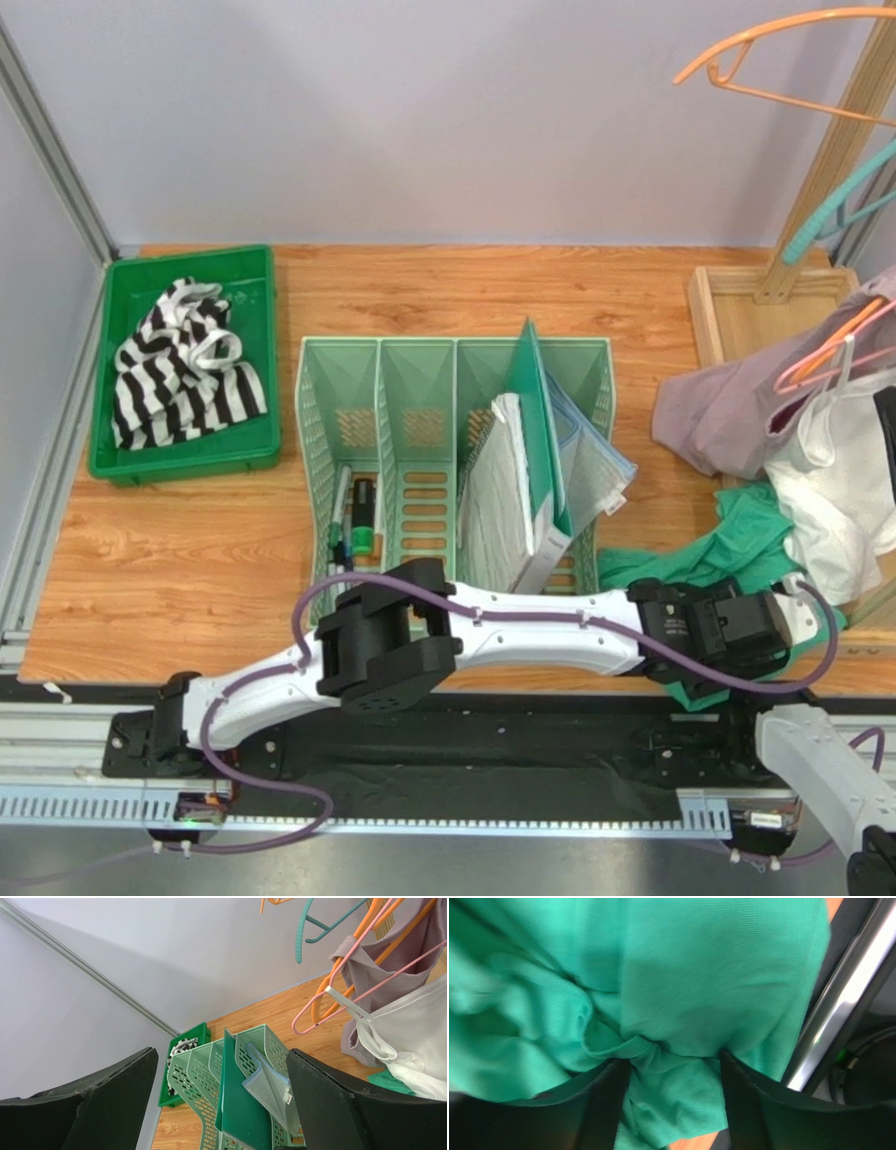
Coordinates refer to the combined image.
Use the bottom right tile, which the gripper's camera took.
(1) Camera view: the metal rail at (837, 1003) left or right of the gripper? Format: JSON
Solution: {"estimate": "right"}
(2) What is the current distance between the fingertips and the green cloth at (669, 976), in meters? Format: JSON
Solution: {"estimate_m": 0.055}
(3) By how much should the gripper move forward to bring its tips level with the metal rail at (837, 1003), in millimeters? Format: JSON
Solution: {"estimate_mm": 12}
